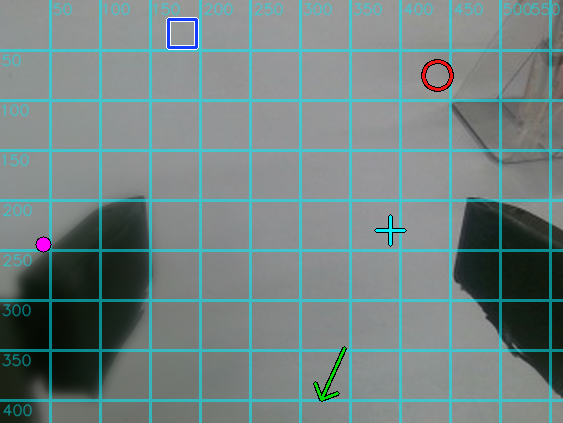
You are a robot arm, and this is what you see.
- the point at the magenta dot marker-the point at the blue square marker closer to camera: the point at the magenta dot marker
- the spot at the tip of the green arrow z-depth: 138 millimeters
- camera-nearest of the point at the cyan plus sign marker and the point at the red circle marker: the point at the cyan plus sign marker
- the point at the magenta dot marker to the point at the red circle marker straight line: 275 millimeters
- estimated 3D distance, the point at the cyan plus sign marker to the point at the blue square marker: 189 millimeters
